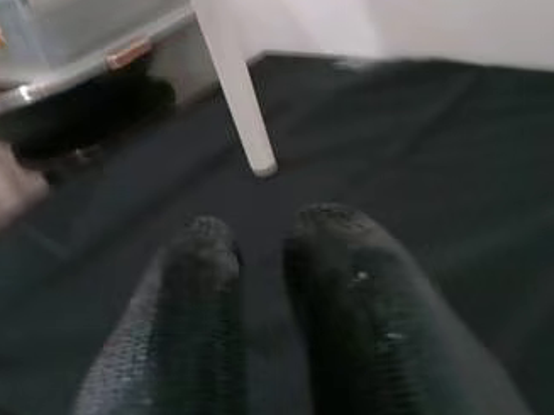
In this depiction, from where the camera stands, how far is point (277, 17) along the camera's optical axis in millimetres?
935

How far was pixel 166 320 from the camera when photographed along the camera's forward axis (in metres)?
0.072

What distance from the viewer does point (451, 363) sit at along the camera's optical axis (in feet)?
0.226

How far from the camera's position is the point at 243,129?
0.719 meters

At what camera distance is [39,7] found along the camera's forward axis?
0.896 meters

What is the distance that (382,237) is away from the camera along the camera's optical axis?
0.280 feet

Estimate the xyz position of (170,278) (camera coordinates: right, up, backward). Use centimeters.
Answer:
(-1.2, -0.8, -7.9)

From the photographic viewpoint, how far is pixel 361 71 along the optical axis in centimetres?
92.0

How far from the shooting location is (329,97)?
2.905 ft

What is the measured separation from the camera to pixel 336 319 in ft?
0.244

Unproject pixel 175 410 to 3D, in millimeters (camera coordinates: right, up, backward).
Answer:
(-10, -19, -66)
